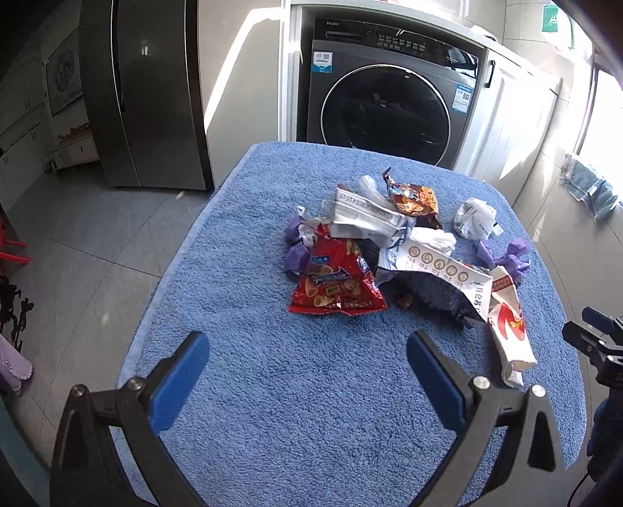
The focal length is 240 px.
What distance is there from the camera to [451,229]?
1.012 feet

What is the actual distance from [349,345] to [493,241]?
0.31m

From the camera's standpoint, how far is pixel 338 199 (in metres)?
0.17

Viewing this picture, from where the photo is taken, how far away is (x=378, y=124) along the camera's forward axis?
72.5 centimetres

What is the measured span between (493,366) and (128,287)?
1.08 meters

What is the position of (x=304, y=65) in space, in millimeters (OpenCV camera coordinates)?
(-13, -703, 642)

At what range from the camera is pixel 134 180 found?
1.11m

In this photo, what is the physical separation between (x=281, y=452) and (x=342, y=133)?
2.974 feet

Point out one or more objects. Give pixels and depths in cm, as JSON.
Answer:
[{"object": "brown snack bag", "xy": [414, 199], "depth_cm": 29.0}, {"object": "white printed pouch", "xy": [440, 269], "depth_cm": 20.4}, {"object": "red snack bag", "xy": [335, 284], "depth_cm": 20.7}, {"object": "blue towel-covered table", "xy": [272, 409], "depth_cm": 15.6}, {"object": "dark washing machine", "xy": [389, 105], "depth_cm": 65.9}, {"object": "grey fridge", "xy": [144, 93], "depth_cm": 69.9}]

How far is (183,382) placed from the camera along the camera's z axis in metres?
0.08

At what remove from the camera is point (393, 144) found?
0.77 metres

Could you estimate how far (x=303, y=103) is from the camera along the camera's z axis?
2.489 feet

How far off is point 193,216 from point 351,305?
104.0 centimetres

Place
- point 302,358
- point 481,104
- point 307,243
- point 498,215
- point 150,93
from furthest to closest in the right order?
point 150,93
point 481,104
point 498,215
point 307,243
point 302,358

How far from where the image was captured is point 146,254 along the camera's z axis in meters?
0.87

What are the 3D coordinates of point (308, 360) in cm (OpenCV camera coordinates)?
(0.0, 7.9, 18.4)

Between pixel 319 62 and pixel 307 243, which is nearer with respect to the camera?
pixel 307 243

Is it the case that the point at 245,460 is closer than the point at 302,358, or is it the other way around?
the point at 245,460
